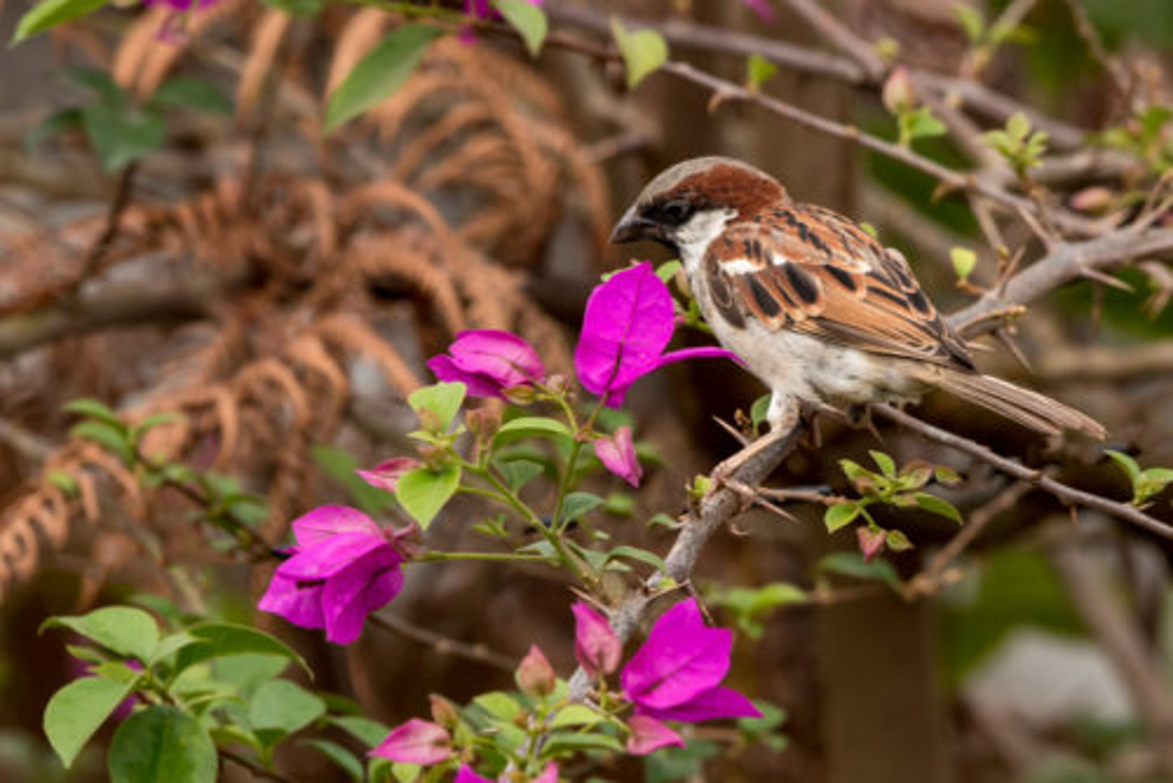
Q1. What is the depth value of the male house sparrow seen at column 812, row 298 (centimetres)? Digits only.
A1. 67.7

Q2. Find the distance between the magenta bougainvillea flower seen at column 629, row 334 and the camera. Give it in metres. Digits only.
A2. 0.553

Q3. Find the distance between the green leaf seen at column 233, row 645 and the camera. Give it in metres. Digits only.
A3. 0.593

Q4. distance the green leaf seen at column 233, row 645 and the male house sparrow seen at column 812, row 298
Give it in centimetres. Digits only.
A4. 20.9

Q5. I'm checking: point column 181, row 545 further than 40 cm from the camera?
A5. yes

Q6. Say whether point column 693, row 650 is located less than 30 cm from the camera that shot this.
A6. no

